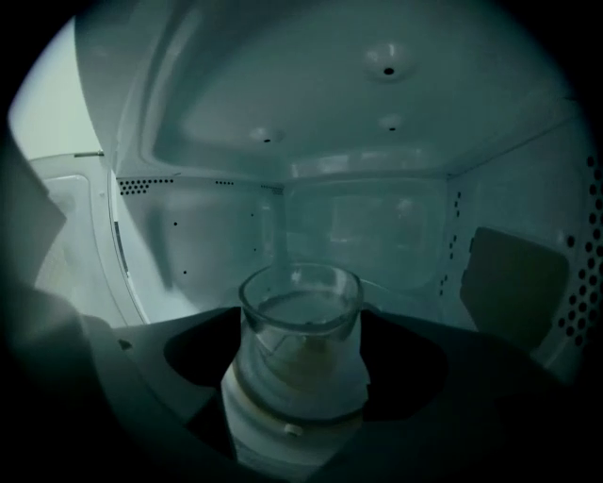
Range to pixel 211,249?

7.0 in.

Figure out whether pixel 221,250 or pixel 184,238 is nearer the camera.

Pixel 184,238.

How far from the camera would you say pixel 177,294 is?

5.3 in.

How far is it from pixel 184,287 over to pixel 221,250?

2.8 in.

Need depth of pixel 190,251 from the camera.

6.0 in.

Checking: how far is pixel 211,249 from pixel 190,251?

1.2 in.

